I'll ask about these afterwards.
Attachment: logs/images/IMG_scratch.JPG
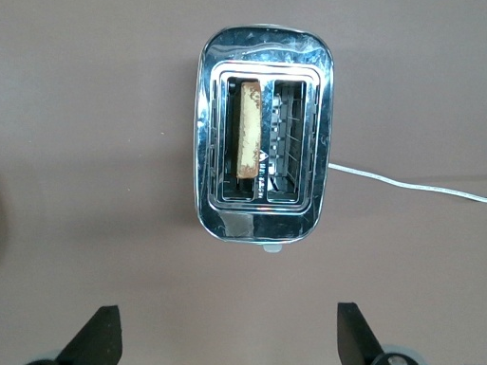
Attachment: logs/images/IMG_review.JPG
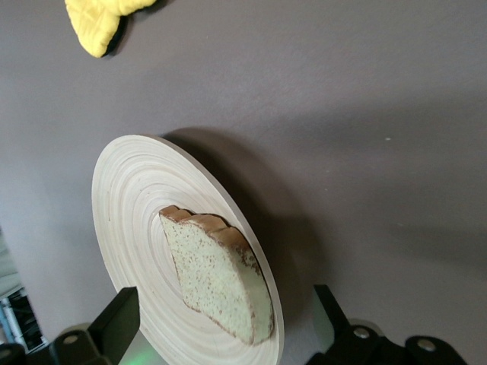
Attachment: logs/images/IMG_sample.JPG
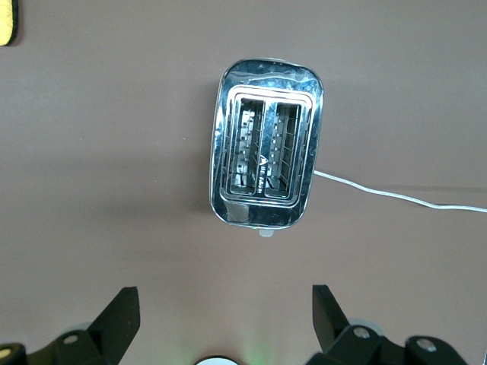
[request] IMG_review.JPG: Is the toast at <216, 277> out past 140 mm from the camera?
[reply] Yep
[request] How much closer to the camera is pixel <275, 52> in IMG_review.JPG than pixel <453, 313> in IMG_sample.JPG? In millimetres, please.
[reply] 493 mm
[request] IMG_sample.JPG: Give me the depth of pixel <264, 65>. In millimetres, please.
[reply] 408 mm
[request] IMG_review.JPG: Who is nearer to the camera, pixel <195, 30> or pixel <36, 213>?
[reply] Pixel <195, 30>
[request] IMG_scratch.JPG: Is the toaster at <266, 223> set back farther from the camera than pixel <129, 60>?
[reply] Nope
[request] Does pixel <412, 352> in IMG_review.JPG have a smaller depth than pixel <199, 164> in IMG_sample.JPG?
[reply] Yep
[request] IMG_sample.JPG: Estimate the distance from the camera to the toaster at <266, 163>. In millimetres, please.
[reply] 439 mm
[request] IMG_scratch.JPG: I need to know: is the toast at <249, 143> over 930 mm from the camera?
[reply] Nope
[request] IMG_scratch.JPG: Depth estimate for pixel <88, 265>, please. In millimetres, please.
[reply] 632 mm
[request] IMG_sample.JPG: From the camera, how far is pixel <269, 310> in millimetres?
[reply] 691 mm
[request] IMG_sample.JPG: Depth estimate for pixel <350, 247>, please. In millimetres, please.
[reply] 661 mm
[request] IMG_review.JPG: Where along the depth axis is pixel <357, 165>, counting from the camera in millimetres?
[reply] 199 mm
